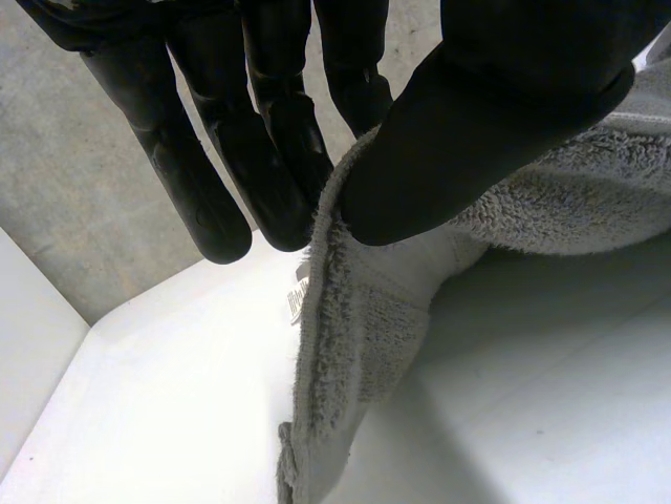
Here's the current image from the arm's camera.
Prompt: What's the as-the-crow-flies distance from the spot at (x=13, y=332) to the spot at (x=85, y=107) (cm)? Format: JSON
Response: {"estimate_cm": 32.1}

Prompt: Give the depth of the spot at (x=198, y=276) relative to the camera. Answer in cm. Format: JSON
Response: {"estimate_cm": 62.5}

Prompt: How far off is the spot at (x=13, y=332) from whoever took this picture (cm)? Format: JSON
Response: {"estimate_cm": 50.7}

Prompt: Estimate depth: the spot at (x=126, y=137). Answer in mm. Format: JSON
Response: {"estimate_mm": 613}

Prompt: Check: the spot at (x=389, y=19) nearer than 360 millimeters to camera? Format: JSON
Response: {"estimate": false}

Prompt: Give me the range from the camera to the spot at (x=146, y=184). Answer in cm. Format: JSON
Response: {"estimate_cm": 64.2}

